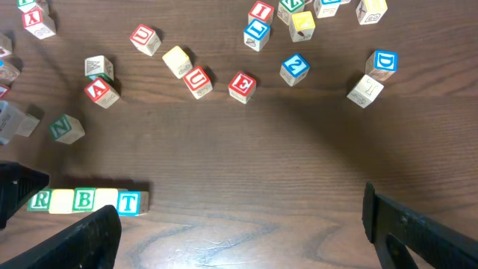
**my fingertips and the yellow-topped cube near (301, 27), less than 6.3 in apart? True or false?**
False.

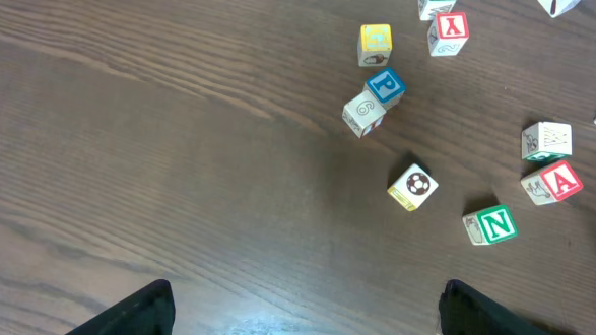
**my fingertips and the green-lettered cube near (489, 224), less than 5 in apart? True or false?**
False.

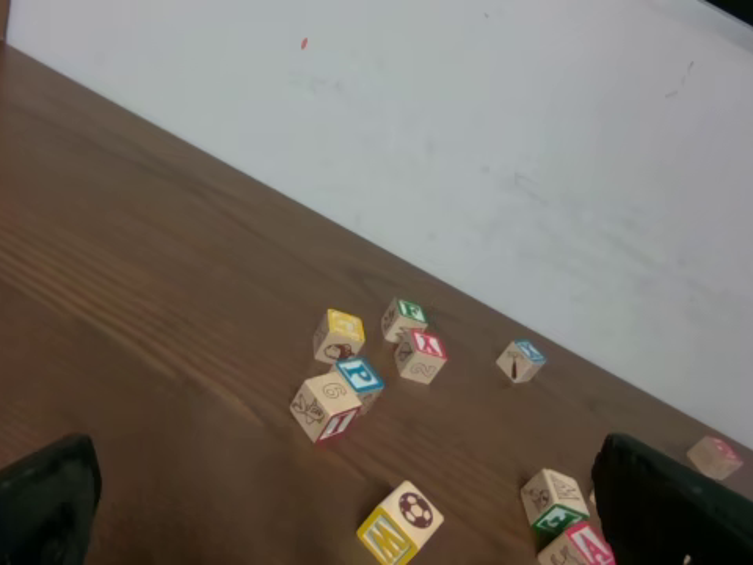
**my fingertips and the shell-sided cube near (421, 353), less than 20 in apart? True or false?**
True.

